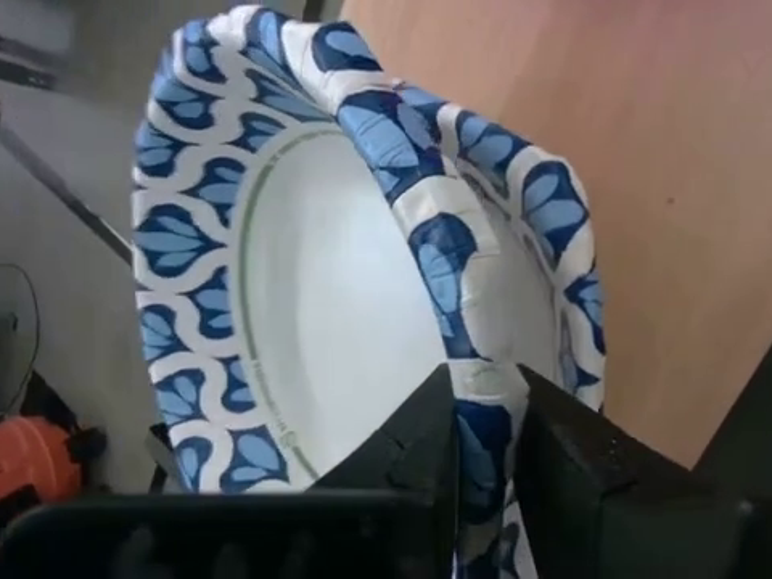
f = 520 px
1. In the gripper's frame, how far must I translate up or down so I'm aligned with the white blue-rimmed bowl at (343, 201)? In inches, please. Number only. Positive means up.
1.0
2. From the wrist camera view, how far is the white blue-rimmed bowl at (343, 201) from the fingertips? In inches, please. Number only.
3.5
